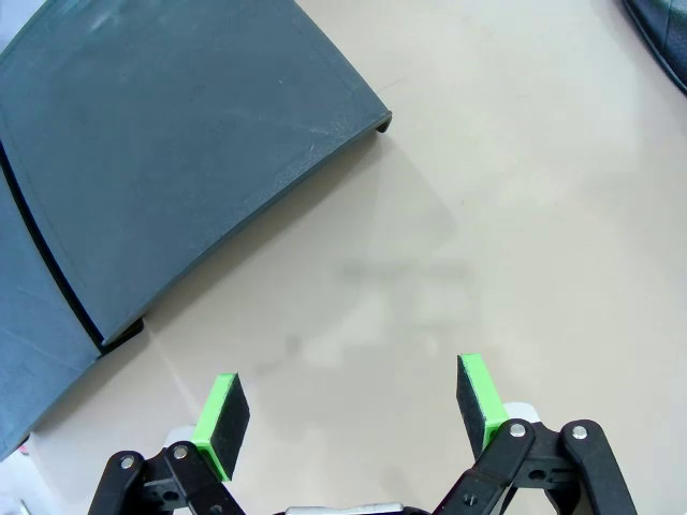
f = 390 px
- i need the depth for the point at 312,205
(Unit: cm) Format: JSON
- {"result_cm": 25.3}
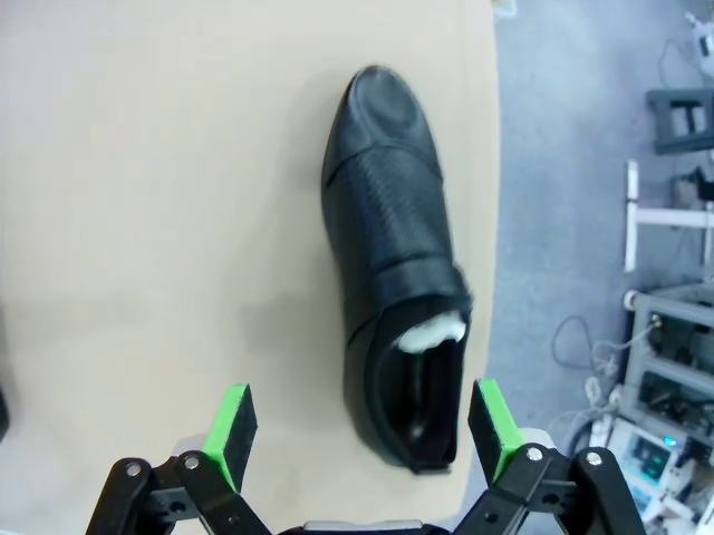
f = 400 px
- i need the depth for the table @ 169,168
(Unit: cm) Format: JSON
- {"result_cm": 24.7}
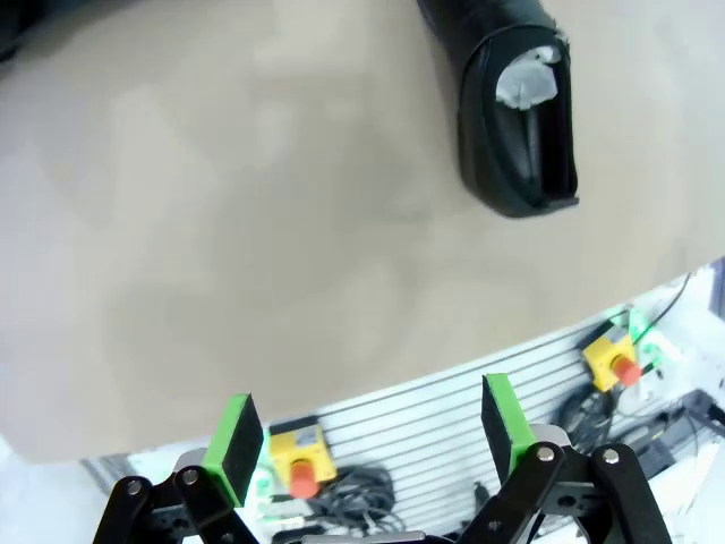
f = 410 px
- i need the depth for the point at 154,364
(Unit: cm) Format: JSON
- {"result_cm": 33.4}
